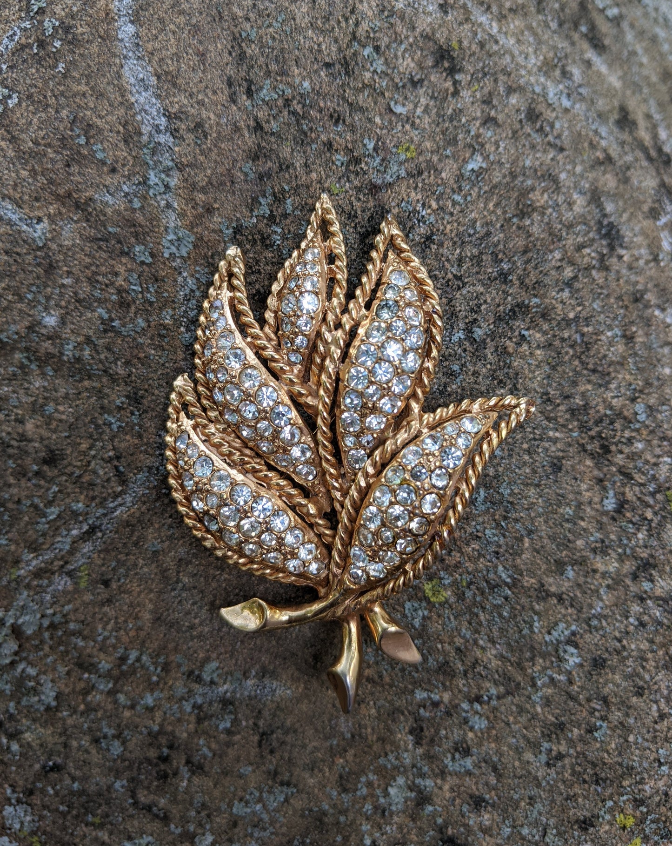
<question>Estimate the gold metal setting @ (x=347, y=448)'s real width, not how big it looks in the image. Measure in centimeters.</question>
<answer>Approx. 4.4 cm.</answer>
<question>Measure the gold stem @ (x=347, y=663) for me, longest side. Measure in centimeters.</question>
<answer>Approx. 1.2 cm.</answer>
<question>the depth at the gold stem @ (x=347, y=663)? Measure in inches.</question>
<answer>Approx. 3.4 in.</answer>
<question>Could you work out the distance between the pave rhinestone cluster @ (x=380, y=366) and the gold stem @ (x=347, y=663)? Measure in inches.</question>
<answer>Approx. 1.4 in.</answer>
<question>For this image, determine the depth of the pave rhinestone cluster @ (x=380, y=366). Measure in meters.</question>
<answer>Approx. 0.085 m.</answer>
